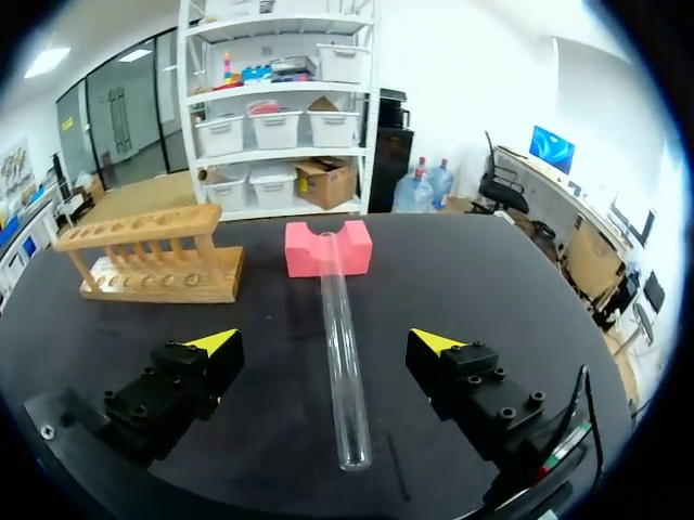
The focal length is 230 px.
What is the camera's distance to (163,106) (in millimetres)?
2044

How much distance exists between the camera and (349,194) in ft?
5.308

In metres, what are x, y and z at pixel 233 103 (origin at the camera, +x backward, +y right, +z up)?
(-1.349, -0.742, 1.125)

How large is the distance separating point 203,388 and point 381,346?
0.142 meters

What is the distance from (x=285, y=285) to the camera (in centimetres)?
21.7

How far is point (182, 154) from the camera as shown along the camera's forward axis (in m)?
2.588

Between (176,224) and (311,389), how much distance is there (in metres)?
0.155

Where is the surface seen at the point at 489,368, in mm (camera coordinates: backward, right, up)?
(-63, 60, -44)

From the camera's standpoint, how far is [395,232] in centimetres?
29.7

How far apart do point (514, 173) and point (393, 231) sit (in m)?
2.384

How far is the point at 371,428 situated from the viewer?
0.118 meters

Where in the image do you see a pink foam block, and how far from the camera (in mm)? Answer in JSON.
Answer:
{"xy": [299, 258], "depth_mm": 210}

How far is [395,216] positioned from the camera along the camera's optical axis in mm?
332

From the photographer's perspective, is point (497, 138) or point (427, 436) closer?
point (427, 436)

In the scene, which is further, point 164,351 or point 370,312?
point 370,312

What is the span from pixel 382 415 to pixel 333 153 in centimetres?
138.3

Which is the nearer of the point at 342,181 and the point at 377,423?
the point at 377,423

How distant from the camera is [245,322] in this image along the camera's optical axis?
18.0 cm
